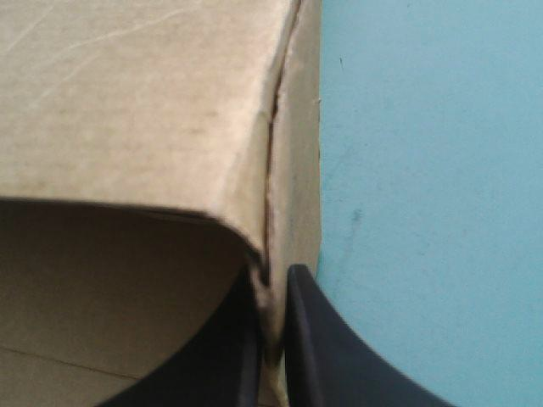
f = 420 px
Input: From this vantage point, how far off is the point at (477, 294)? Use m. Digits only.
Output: 0.249
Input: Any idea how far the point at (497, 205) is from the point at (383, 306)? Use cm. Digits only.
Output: 10.2
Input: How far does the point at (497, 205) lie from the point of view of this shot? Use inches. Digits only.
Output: 10.8
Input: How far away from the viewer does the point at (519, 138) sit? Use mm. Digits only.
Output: 296
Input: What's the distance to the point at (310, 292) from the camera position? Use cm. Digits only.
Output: 9.9
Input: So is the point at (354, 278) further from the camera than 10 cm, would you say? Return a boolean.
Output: True
